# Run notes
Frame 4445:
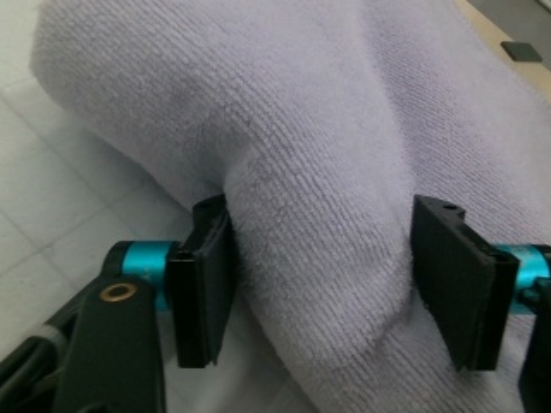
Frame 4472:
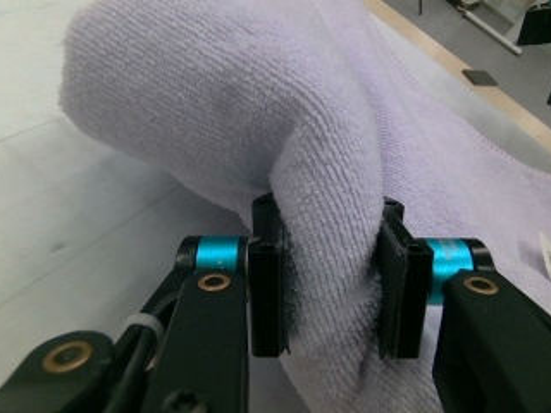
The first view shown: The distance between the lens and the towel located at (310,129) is 8.3 cm.
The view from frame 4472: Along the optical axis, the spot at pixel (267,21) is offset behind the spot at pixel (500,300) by 2.0 cm.
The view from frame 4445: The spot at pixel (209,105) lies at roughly 7.8 cm from the camera.
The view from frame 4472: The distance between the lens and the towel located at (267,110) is 8.1 cm.
